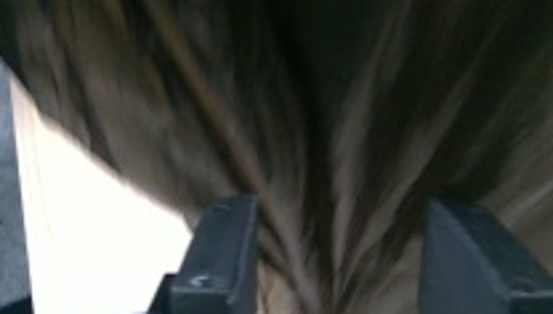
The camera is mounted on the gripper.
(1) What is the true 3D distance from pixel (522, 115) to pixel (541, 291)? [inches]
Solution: about 1.8 in
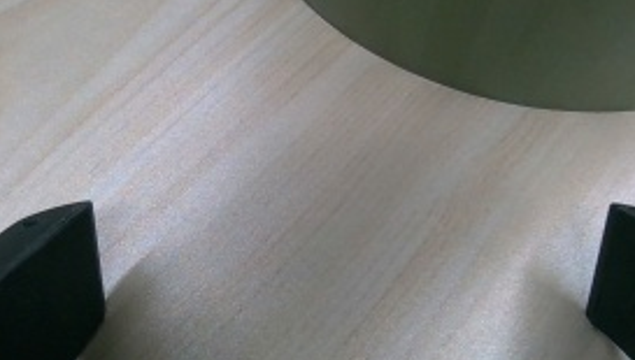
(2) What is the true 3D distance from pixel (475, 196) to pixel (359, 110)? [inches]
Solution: about 1.3 in
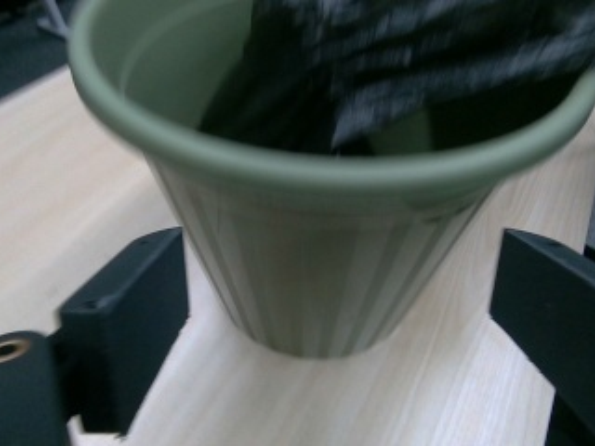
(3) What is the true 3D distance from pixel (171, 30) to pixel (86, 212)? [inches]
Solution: about 7.9 in
